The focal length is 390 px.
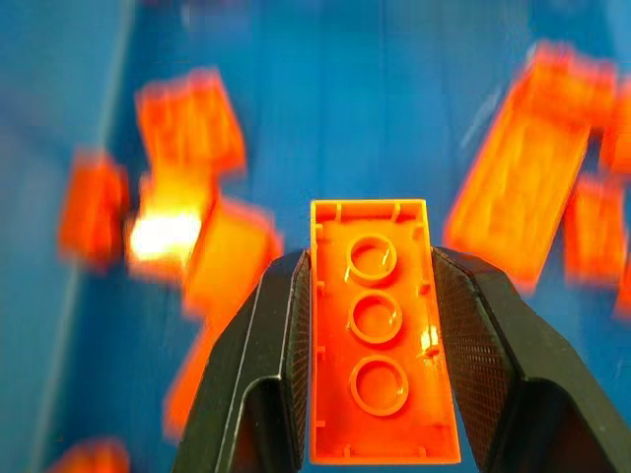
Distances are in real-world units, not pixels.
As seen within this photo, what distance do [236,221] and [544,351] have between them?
3.97 inches

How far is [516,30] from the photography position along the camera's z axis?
19.2cm

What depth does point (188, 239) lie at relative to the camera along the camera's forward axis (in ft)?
0.436

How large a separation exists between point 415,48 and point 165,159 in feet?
0.426

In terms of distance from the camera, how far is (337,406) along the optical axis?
0.089 meters

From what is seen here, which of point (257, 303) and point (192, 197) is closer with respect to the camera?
point (257, 303)

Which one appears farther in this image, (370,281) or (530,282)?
(530,282)

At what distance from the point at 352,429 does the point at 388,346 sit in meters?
0.020

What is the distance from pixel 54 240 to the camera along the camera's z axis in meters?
0.134

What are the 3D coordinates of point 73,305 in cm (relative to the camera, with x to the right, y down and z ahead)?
(-8.0, 2.3, 13.0)

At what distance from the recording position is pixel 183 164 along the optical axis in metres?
0.145

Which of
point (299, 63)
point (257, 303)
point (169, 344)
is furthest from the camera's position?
point (299, 63)

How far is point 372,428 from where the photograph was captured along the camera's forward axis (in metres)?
0.085

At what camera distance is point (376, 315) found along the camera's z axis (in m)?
0.096

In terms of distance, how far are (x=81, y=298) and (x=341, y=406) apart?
96 millimetres

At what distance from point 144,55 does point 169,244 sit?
3.59 inches

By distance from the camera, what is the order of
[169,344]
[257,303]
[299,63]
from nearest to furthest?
1. [257,303]
2. [169,344]
3. [299,63]

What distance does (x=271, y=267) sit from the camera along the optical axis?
0.302 ft

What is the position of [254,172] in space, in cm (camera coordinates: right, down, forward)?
(-2.2, -2.5, 15.3)

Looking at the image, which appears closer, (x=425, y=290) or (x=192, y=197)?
(x=425, y=290)

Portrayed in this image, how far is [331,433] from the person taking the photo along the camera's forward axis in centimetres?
8.7

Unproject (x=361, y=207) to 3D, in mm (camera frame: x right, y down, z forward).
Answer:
(14, -8, 109)

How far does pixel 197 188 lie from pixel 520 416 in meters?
0.118
